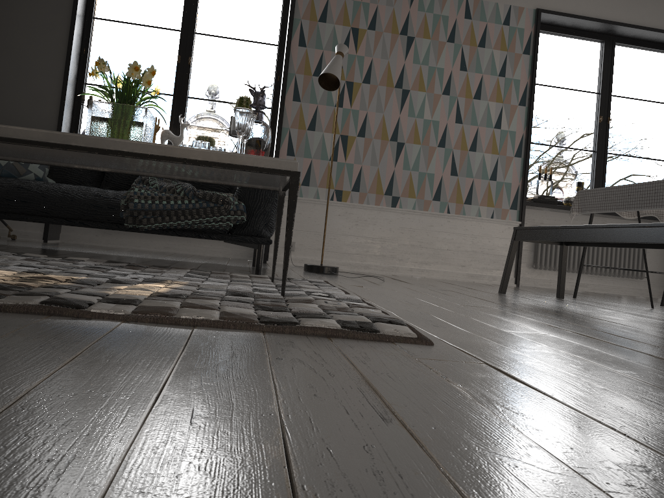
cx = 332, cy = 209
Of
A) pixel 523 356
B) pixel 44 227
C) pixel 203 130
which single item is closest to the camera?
pixel 523 356

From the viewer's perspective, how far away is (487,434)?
28.6 inches

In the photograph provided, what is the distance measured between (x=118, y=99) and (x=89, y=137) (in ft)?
1.30

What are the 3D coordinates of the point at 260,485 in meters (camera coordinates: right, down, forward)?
(-0.06, 0.25, 0.52)

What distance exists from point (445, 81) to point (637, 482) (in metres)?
4.94

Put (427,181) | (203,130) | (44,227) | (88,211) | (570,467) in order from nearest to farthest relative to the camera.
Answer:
(570,467) → (88,211) → (44,227) → (427,181) → (203,130)

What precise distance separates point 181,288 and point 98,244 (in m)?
3.46

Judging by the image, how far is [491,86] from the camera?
5.34m

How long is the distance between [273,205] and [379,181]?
1941 millimetres

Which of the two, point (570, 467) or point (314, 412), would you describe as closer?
point (570, 467)

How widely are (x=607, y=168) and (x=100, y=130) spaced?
42.3 meters

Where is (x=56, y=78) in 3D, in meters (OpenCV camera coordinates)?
(-2.29, -1.09, 4.76)

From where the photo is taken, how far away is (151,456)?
55 cm

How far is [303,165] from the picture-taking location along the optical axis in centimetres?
504

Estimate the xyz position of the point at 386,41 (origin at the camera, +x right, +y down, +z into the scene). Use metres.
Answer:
(0.50, -1.53, 5.21)

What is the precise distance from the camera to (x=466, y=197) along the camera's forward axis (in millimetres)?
5258

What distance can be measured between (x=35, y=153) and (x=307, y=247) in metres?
2.98

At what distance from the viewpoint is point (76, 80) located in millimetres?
4961

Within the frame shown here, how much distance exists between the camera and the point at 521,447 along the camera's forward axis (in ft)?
2.27

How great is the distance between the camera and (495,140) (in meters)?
5.33

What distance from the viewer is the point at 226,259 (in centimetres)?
491

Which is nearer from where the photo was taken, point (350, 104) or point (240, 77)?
point (350, 104)
